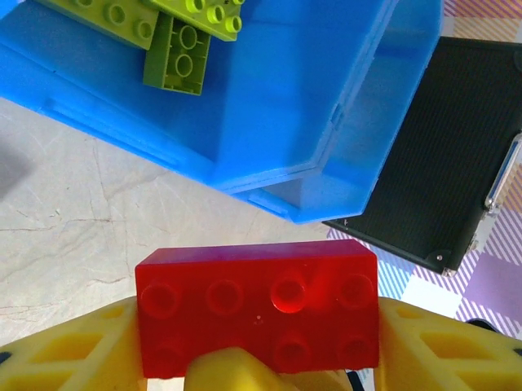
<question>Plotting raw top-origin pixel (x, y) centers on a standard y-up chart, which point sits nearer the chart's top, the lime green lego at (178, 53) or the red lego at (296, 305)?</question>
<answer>the red lego</answer>
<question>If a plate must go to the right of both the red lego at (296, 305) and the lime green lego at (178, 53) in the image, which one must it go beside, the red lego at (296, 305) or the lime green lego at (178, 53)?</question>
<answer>the red lego</answer>
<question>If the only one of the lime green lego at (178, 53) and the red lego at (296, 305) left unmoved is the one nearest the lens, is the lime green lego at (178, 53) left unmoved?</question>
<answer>no</answer>
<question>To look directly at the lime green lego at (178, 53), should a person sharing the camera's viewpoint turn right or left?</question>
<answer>left</answer>
